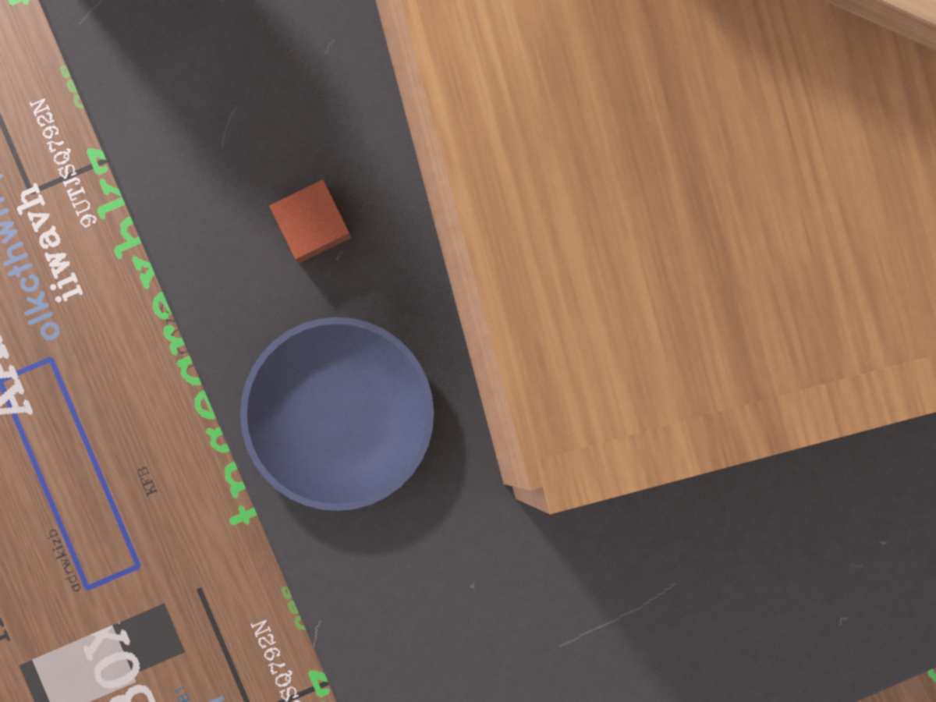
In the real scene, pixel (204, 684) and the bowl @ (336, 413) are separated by 74.5cm, point to point.
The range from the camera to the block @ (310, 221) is 130.4cm.
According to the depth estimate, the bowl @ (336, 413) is 132.3cm from the camera.
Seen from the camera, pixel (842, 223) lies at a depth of 82.0cm.
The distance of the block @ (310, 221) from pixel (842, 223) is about 51.5cm.
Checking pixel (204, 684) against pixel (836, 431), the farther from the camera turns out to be pixel (204, 684).
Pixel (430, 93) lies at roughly 82.2cm from the camera.
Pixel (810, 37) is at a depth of 82.3cm.
